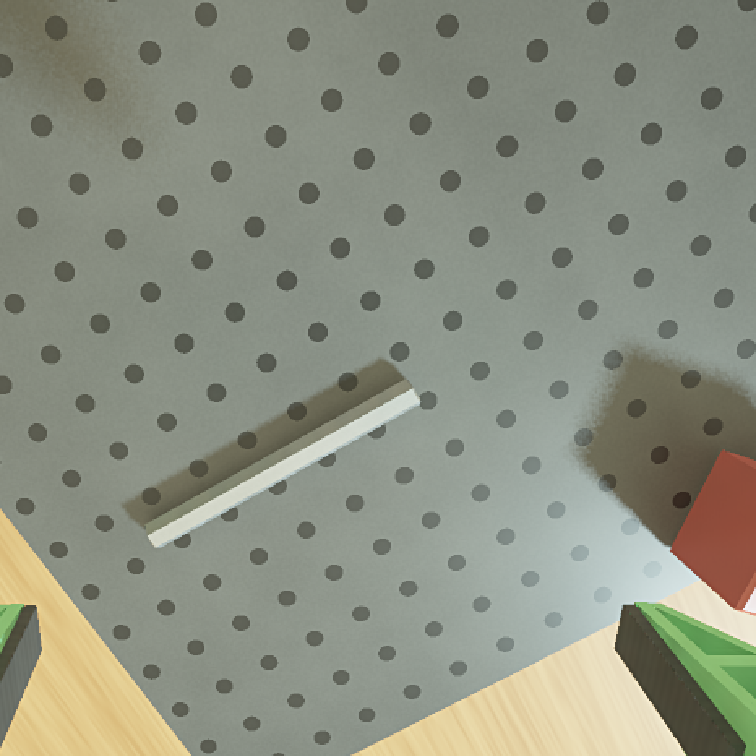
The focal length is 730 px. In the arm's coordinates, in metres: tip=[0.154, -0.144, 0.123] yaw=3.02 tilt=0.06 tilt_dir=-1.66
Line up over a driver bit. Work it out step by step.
Driver bit: at (283, 463)
Where the gripper would land: (304, 457)
Gap right in the picture ≈ -0.005 m
Gap up in the picture ≈ -0.002 m
Picture right, in the arm's axes = (cos(yaw), sin(yaw)) = (cos(3.02), sin(3.02)) = (-0.993, 0.121)
Picture up, in the arm's axes = (-sin(yaw), cos(yaw)) = (-0.121, -0.993)
Move = gap right · picture right + gap up · picture up = -0.005 · (-0.993, 0.121) + (-0.002) · (-0.121, -0.993) = (0.005, 0.001) m
New position = tip + move = (0.154, -0.144) + (0.005, 0.001) = (0.159, -0.143) m
Distance to move = √(0.005² + 0.001²) = 0.005 m
Already lined up (within 0.02 m)? 0.005 < 0.02, so yes
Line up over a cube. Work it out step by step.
Cube: at (742, 536)
Where the gripper would land: (304, 457)
Gap right in the picture ≈ 0.097 m
Gap up in the picture ≈ -0.013 m
Picture right, in the arm's axes = (cos(yaw), sin(yaw)) = (cos(3.02), sin(3.02)) = (-0.993, 0.121)
Picture up, in the arm's axes = (-sin(yaw), cos(yaw)) = (-0.121, -0.993)
Move = gap right · picture right + gap up · picture up = 0.097 · (-0.993, 0.121) + (-0.013) · (-0.121, -0.993) = (-0.095, 0.025) m
New position = tip + move = (0.154, -0.144) + (-0.095, 0.025) = (0.059, -0.119) m
Distance to move = √((-0.095)² + 0.025²) = 0.098 m
Already lined up (within 0.02 m)? 0.098 ≥ 0.02, so no
